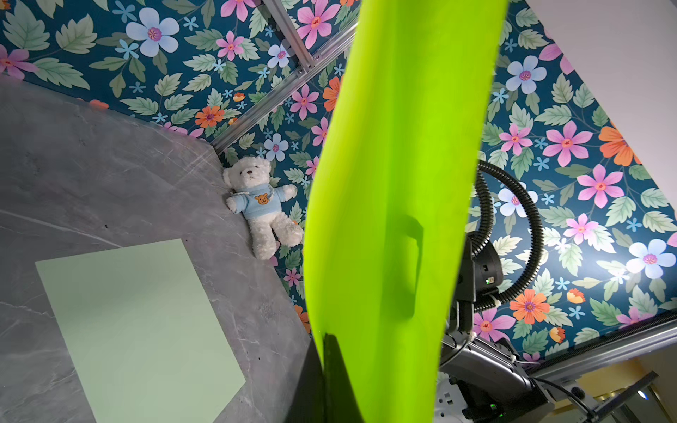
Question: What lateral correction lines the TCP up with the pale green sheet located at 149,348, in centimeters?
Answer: Left 26.9 centimeters

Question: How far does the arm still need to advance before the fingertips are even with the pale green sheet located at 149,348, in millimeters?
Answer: 170 millimeters

